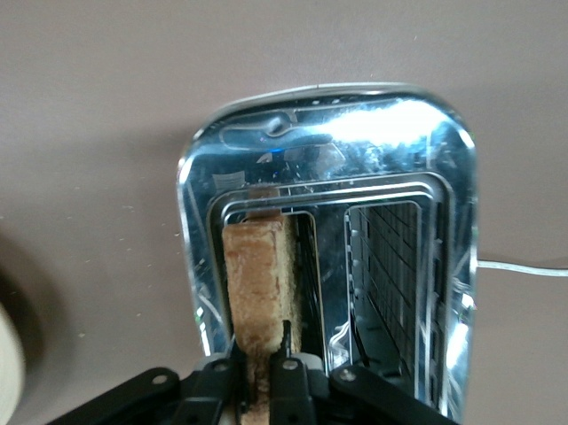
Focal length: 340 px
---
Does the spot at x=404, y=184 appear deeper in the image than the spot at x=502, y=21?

no

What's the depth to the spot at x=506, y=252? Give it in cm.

36.8 centimetres

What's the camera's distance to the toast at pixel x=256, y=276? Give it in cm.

12.8 centimetres

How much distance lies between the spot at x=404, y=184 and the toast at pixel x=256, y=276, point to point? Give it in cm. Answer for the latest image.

8.0 centimetres

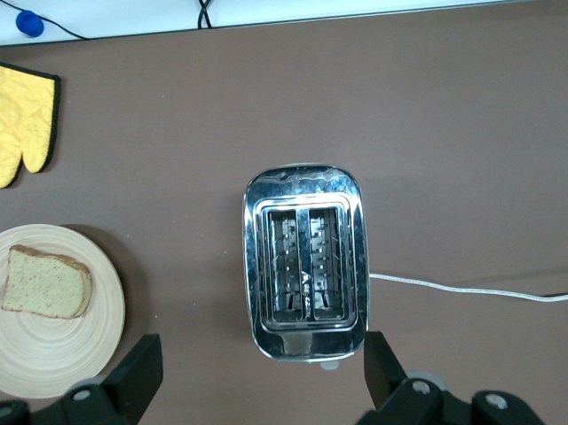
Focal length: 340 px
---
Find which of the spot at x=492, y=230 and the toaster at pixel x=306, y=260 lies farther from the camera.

the spot at x=492, y=230

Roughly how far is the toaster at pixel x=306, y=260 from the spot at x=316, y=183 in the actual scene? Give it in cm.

9.6 centimetres

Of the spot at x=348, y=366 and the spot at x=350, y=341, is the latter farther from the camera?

no

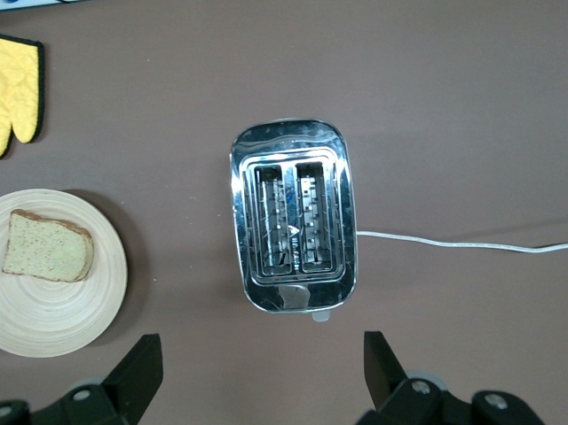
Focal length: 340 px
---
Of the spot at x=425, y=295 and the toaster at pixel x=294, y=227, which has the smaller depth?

the toaster at pixel x=294, y=227

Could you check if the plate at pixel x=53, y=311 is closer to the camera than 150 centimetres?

yes

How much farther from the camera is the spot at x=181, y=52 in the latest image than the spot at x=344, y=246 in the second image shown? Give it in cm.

18.1 centimetres

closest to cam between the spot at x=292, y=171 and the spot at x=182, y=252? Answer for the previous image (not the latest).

the spot at x=292, y=171

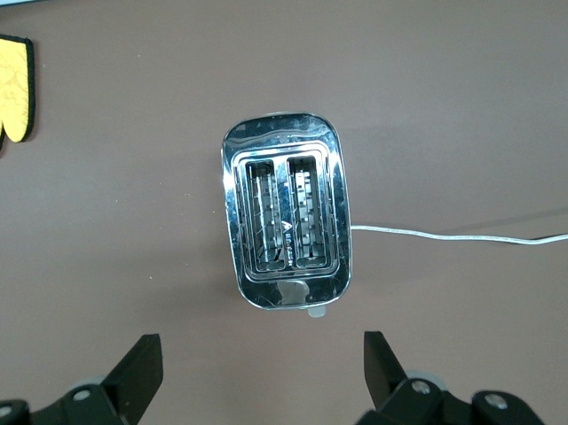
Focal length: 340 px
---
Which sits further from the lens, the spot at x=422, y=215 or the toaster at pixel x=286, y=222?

the spot at x=422, y=215

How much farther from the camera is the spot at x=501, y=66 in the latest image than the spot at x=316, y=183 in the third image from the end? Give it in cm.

14.5 centimetres

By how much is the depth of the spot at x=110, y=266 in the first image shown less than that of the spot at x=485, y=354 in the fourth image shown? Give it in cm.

24.1 centimetres

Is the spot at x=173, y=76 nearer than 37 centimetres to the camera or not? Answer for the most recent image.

no

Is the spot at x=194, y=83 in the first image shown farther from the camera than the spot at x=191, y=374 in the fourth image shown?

no

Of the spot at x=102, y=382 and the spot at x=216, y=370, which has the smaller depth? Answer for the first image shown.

the spot at x=216, y=370

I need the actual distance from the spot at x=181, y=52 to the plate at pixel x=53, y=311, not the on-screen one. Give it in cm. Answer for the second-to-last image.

53.5 centimetres

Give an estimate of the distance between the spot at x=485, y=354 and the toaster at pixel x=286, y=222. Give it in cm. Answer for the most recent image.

46.5 centimetres

